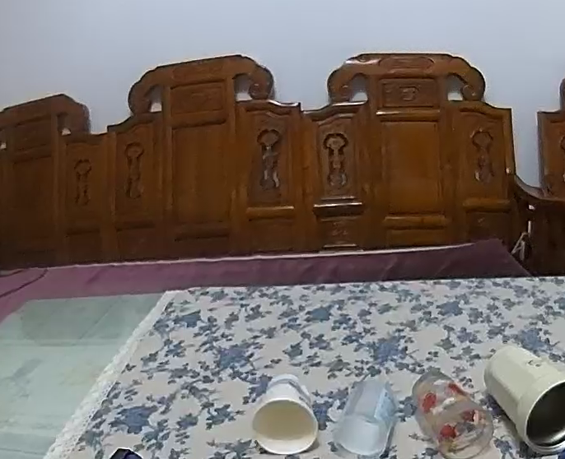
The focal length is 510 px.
the point at <249, 4> vs the point at <239, 285> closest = point at <239, 285>
true distance the point at <494, 123> to the point at <520, 401> (metres) = 1.34
the point at <540, 350> → the point at <239, 285> length (metres) = 0.91
distance between the point at <508, 168> and the point at <287, 44> (metres) = 0.87
shallower of the point at <508, 168> and the point at <520, 401> = point at <520, 401>
the point at <494, 123> depth (metres) = 1.59
